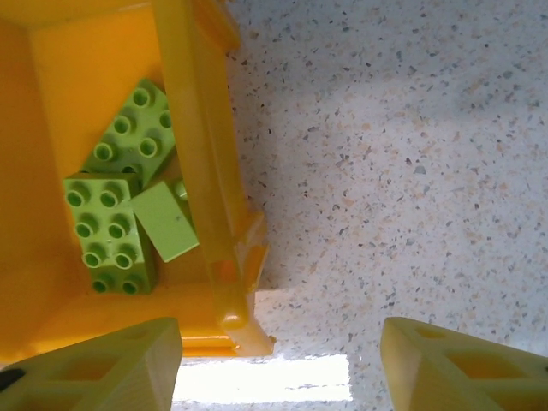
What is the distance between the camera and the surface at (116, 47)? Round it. 16 cm.
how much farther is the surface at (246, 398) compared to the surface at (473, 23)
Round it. 5 cm.
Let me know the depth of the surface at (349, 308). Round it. 17 cm.
